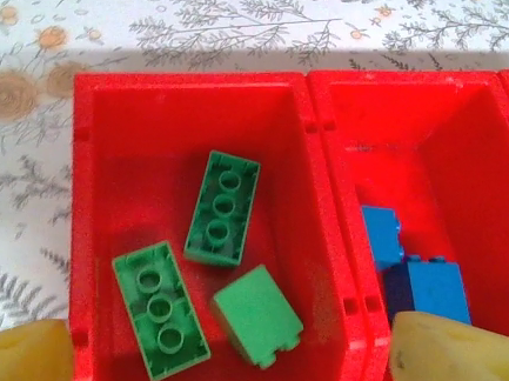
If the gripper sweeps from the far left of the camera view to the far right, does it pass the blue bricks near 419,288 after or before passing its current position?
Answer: after
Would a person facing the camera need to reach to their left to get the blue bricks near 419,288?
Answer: yes
